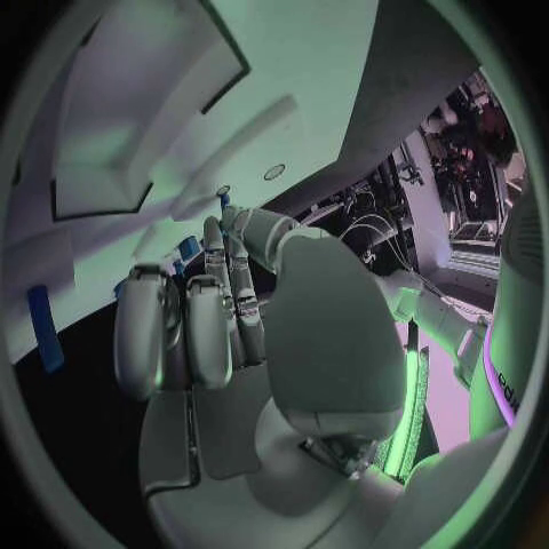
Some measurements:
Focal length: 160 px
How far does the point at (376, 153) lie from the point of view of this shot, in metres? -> Approximately 0.253 metres.
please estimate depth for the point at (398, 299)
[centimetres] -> Maybe 33.9 centimetres.
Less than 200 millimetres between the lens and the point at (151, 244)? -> Yes
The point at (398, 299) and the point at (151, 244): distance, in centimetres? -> Just about 52.7 centimetres.
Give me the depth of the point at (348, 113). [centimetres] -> About 9.7 centimetres.
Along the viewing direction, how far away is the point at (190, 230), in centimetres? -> That's 15.3 centimetres.
